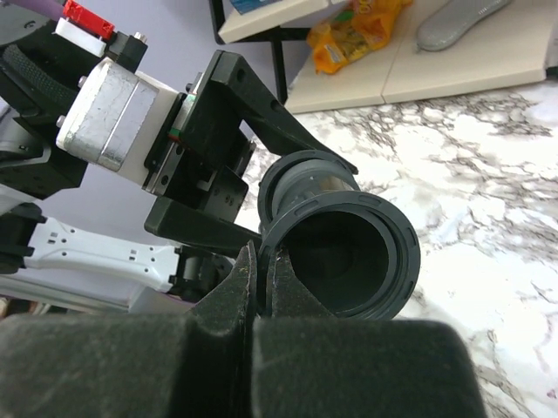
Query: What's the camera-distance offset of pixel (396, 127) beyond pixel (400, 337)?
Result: 54.8 centimetres more distance.
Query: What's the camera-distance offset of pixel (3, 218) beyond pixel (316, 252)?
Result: 25.2 centimetres more distance.
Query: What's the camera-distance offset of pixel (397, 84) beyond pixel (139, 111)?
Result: 43.8 centimetres more distance.
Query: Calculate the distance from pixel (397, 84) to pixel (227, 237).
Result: 49.4 centimetres or so.
